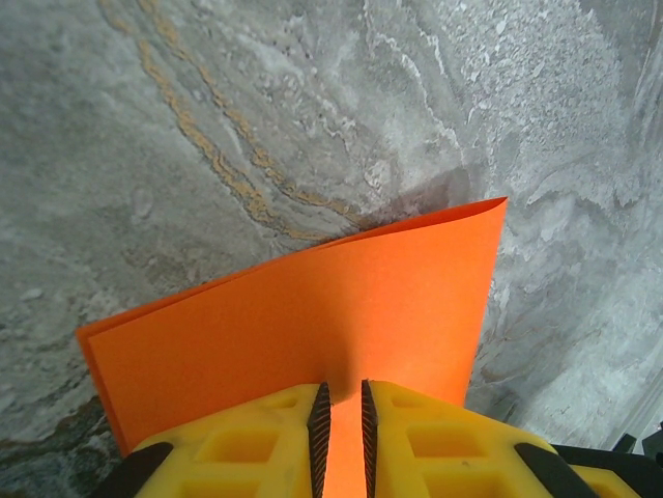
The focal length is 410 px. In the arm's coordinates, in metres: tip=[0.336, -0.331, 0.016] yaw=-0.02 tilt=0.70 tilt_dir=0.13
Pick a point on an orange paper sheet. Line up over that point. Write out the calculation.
Orange paper sheet: at (383, 303)
Where the gripper would land: (335, 397)
Gap right in the picture: about 0.014 m
Gap up in the picture: about 0.020 m
Picture right, in the arm's axes = (cos(yaw), sin(yaw)) = (cos(-0.02), sin(-0.02)) = (1.000, -0.020)
Picture up, in the arm's axes = (-sin(yaw), cos(yaw)) = (0.020, 1.000)
Move = gap right * picture right + gap up * picture up = 0.014 * (1.000, -0.020) + 0.020 * (0.020, 1.000) = (0.014, 0.020) m
New position = tip + move = (0.336, -0.331) + (0.014, 0.020) = (0.350, -0.311) m
Length of the move = sqrt(0.014^2 + 0.020^2) = 0.024 m
Lined up before moving (within 0.02 m)? 0.024 >= 0.02, so no
